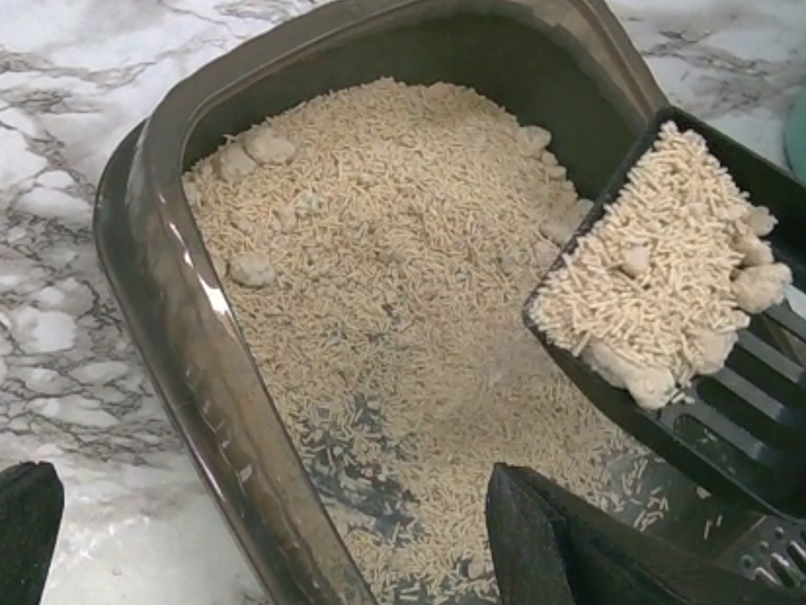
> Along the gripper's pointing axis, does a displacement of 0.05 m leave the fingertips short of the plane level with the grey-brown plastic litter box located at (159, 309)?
yes
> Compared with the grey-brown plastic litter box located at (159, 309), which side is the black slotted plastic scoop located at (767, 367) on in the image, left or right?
right
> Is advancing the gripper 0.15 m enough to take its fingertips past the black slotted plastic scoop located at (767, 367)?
yes
